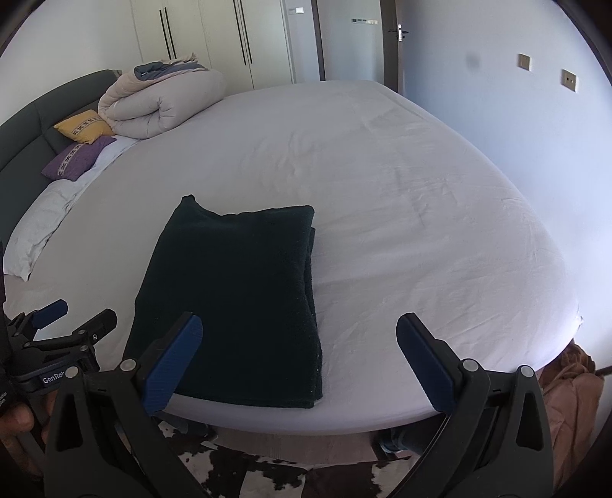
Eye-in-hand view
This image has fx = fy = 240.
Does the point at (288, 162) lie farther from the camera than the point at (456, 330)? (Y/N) Y
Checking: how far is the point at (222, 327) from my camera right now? 162 mm
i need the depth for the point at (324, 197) 277 mm
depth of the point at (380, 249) 216 mm
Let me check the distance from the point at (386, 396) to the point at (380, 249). 133 mm
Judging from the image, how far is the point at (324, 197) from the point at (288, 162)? 110 mm
